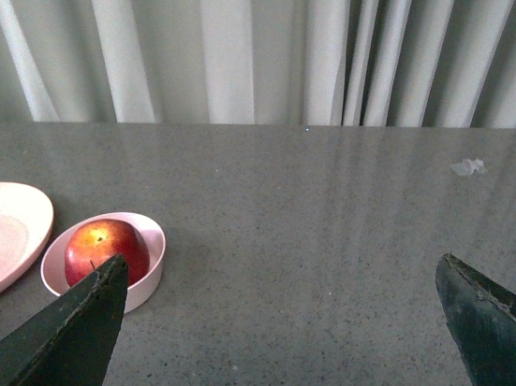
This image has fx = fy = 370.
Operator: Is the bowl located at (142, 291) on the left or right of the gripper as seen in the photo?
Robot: left
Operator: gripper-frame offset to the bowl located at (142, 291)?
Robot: left 11.4 centimeters, down 20.5 centimeters, forward 18.4 centimeters
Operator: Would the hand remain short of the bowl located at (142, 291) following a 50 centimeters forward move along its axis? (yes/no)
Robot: no
